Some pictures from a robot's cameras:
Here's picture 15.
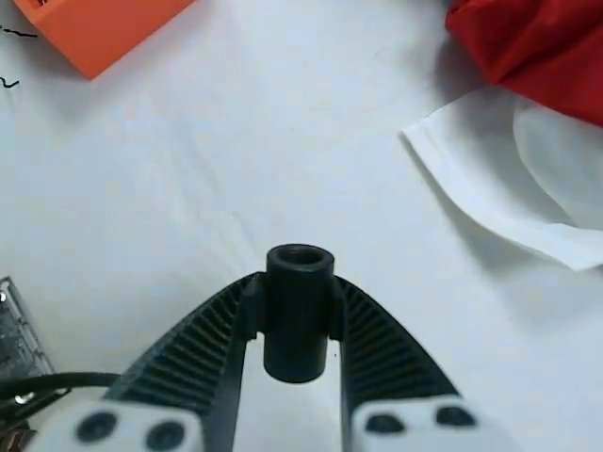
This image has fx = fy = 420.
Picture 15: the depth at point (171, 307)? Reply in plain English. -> Approximately 8.5 inches.
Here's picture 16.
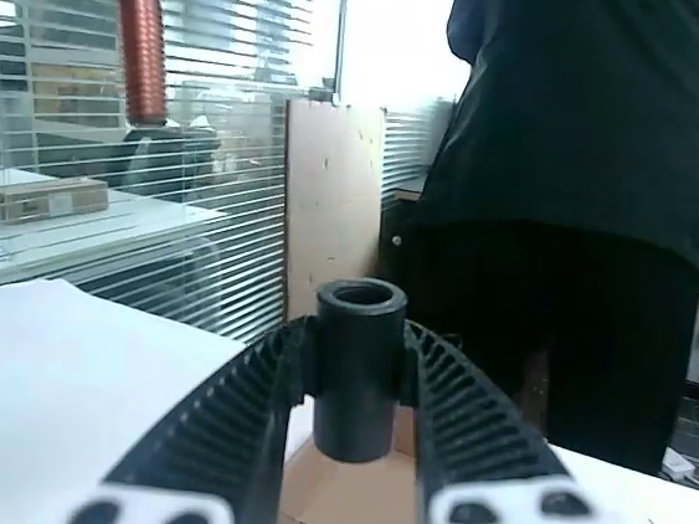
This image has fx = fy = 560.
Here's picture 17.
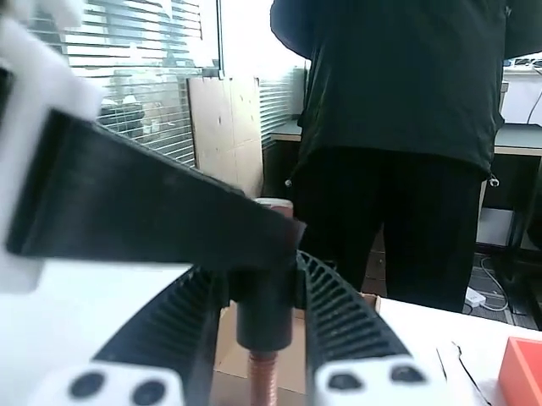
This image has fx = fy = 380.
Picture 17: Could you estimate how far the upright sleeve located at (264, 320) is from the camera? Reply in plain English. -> 5.1 inches.
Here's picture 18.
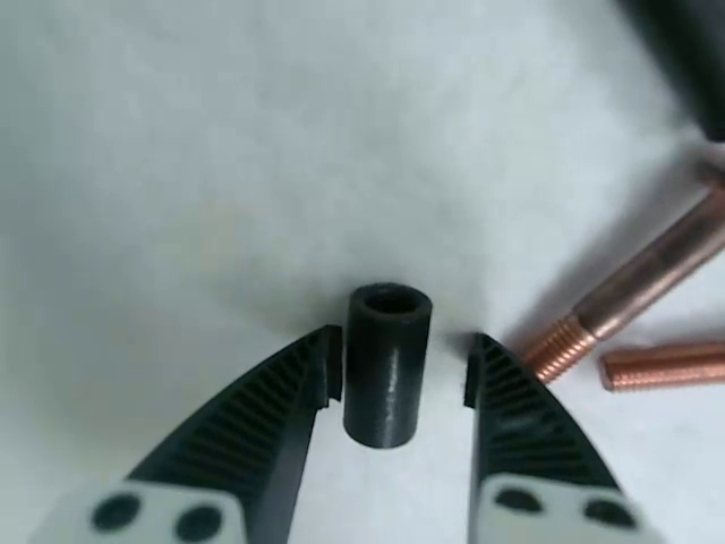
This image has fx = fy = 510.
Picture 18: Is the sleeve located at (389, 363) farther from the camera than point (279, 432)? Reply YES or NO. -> YES
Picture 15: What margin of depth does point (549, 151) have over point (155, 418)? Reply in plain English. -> Around 5.0 inches deeper.
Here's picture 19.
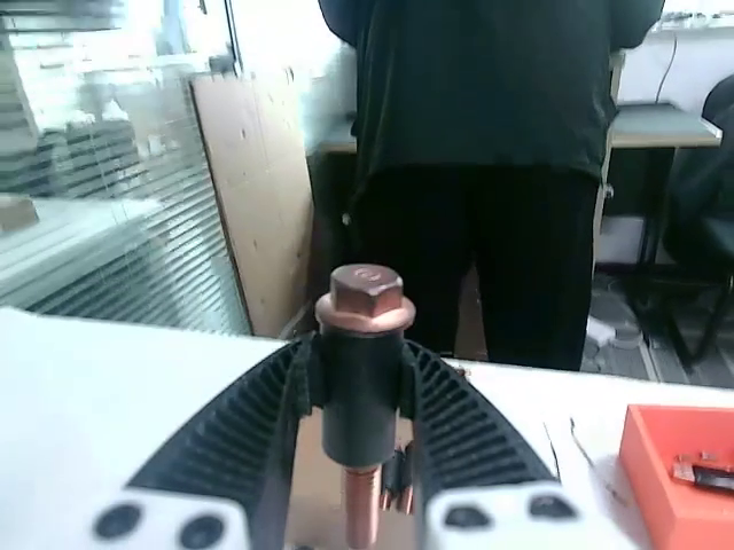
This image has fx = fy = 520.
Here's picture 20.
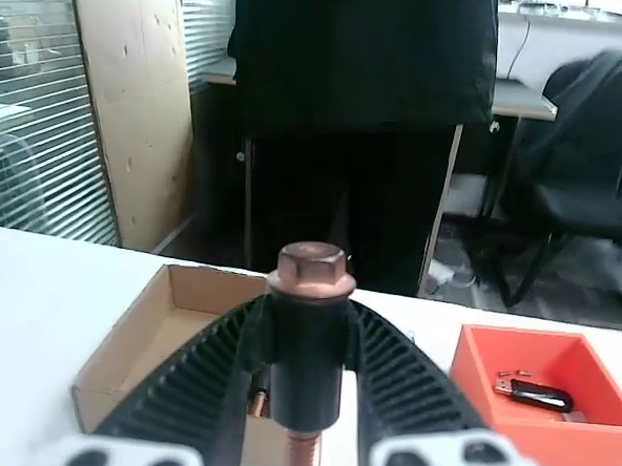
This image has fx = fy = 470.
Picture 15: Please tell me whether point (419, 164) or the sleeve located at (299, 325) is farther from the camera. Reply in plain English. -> That would be point (419, 164).
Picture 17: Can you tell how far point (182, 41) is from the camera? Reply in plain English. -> Maybe 43.8 inches.
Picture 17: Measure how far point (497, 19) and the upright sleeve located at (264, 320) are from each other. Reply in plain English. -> They're about 32.1 inches apart.
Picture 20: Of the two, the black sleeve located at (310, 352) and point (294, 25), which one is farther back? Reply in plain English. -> Looks like point (294, 25).
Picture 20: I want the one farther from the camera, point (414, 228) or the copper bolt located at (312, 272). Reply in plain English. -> Point (414, 228) is the more distant one.
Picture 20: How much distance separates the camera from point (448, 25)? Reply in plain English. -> I'd say 27.8 inches.
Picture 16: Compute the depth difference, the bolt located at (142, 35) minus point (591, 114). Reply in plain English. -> That's about -22.3 inches.
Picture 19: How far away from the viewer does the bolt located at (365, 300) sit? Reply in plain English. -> The bolt located at (365, 300) sits about 4.8 inches away.
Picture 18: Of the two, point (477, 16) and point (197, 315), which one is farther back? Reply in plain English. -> Point (197, 315) is deeper.
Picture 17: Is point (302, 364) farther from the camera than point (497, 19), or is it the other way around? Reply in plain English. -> Looks like point (497, 19).
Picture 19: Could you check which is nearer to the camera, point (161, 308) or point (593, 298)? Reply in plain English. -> Point (161, 308) is closer.
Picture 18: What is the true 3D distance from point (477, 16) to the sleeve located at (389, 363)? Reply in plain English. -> Estimated: 3.0 inches.
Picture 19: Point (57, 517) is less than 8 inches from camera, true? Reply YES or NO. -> NO
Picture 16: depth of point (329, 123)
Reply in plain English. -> The camera is 49.3 inches from point (329, 123).
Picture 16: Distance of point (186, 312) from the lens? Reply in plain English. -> Close to 41.4 inches.
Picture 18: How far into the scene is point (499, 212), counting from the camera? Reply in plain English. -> Approximately 4.6 inches.
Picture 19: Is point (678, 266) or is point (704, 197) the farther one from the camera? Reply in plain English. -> Point (678, 266) is further.
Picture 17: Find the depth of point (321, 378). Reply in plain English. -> I'd say 3.0 inches.
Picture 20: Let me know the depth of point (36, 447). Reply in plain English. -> 12.7 inches or so.
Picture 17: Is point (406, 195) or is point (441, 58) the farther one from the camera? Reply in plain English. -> That would be point (406, 195).
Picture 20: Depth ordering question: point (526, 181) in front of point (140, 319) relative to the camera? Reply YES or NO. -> NO
